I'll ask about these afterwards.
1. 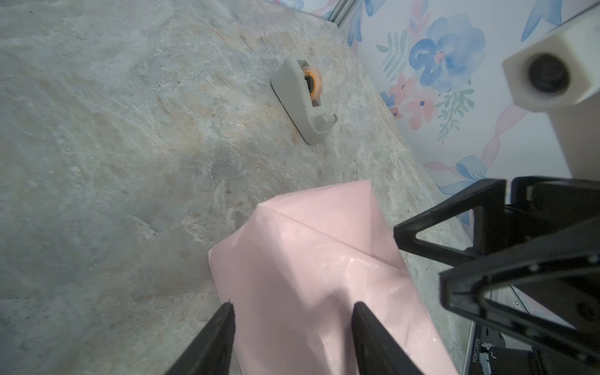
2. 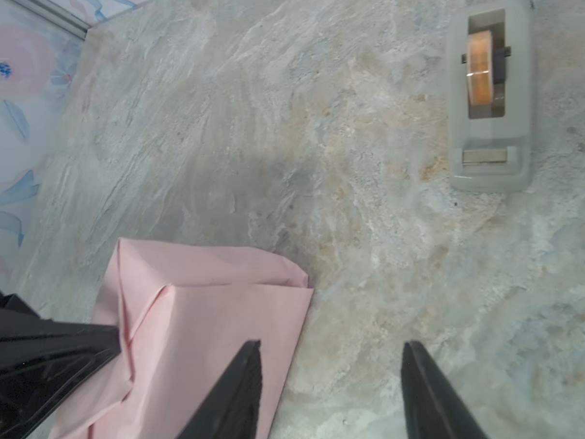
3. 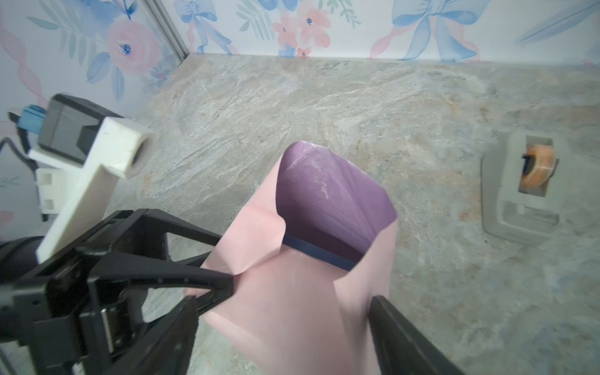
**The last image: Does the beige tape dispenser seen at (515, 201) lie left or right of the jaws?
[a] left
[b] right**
b

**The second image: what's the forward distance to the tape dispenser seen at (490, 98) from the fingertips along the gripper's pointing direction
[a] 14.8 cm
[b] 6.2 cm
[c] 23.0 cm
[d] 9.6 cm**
a

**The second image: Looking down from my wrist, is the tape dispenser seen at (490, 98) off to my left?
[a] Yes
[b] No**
b

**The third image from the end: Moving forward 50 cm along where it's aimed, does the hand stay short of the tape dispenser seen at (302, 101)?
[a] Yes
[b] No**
b

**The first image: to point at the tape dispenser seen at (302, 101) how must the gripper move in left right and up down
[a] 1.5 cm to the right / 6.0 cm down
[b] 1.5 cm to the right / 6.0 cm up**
b

